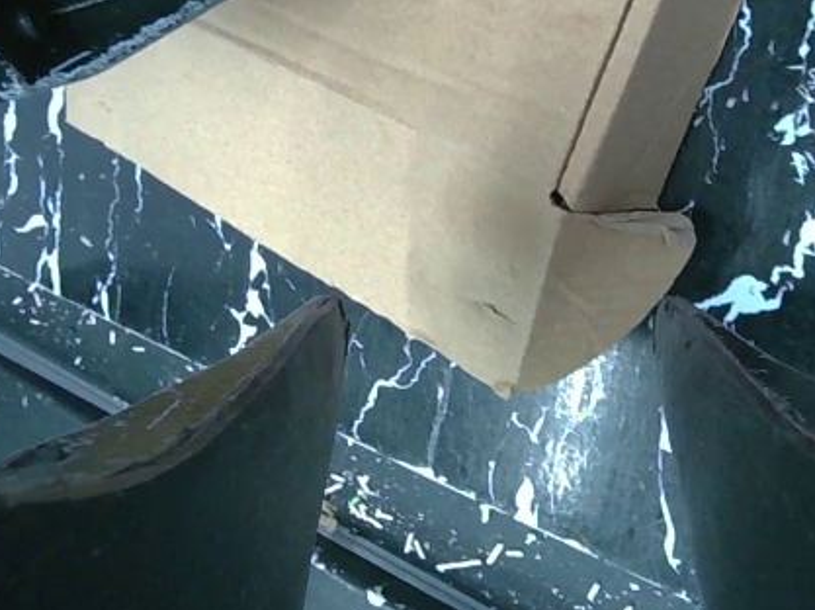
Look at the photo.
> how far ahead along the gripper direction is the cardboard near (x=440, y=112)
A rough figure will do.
Around 0.04 m to go.
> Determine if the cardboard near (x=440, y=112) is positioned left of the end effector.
Yes
